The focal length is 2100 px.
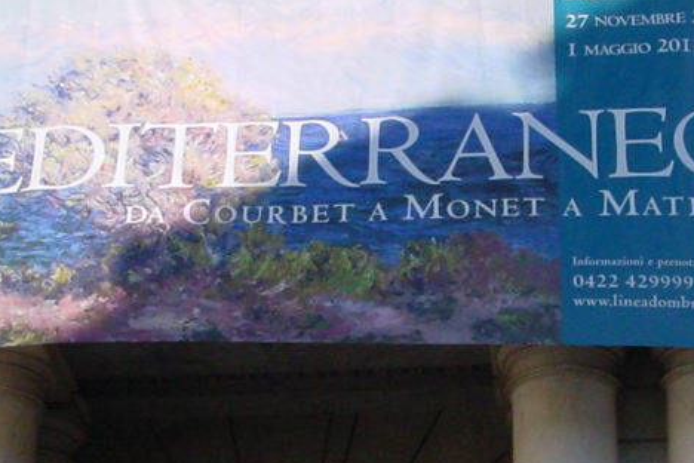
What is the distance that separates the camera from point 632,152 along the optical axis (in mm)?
14901

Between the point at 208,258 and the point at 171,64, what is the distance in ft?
5.50

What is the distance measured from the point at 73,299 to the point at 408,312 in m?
2.39

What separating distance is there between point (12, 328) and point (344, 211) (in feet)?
8.21

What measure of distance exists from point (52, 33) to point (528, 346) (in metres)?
4.33

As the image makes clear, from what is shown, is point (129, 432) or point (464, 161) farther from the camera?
point (129, 432)

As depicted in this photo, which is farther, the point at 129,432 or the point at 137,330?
the point at 129,432

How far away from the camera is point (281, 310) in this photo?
1469 centimetres

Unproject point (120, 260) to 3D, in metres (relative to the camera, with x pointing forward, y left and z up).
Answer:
(14.97, 1.62, -0.21)

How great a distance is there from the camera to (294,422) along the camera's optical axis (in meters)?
17.8

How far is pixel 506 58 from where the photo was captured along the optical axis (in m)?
15.4

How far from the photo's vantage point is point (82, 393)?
17090mm

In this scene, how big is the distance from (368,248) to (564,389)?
1.70 meters

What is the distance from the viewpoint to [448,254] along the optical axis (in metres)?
14.7

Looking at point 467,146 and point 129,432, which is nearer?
point 467,146

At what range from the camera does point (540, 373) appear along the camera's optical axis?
14.9 m

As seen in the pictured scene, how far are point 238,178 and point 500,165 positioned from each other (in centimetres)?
190

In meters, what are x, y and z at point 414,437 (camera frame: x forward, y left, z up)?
(17.61, -0.57, -1.72)

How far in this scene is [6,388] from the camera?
15625 millimetres

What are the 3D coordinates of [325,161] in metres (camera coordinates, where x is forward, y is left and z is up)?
(15.15, 0.16, 0.51)

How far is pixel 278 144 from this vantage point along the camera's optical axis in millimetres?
15277
